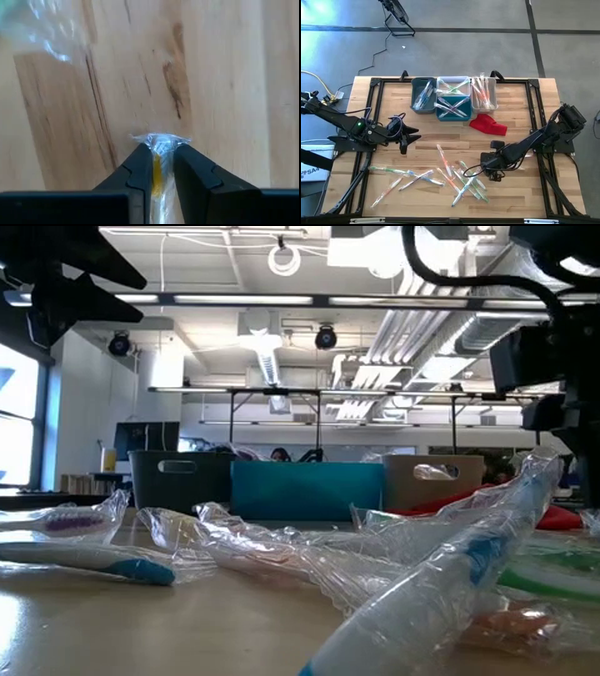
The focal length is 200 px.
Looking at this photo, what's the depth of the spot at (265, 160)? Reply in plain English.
Estimated at 11.8 centimetres.
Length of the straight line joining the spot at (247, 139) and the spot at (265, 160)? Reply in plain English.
Roughly 1.8 centimetres in a straight line.
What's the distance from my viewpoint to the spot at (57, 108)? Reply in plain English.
It's roughly 10.3 centimetres from the lens.
